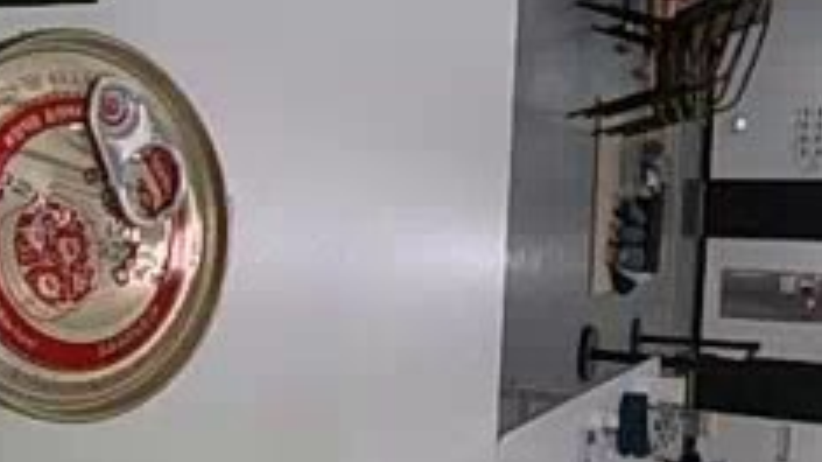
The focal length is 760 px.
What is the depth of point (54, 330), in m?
0.144
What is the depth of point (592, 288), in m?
4.558
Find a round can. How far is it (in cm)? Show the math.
Pixel: (26, 299)
Edge pixels: (29, 36), (29, 414)
Size in the image = 414 − 36 = 378 px
Physical size ≈ 7.0 cm
Depth = focal length × physical size / size in the image = 760 × 7.0 / 378 = 14.1 cm
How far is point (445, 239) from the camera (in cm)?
40.3
